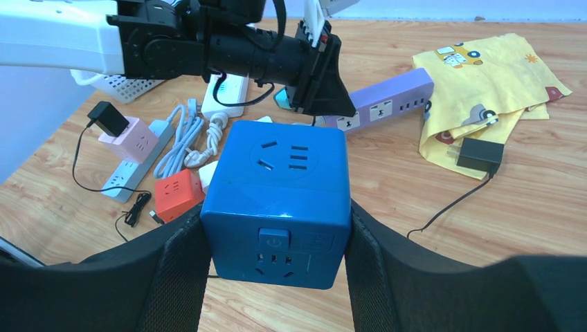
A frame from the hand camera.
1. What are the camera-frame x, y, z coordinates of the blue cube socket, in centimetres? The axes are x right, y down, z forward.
(-0.6, 1.7, 11.2)
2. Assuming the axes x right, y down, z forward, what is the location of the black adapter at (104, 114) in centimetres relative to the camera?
(-29.4, -7.9, 46.7)
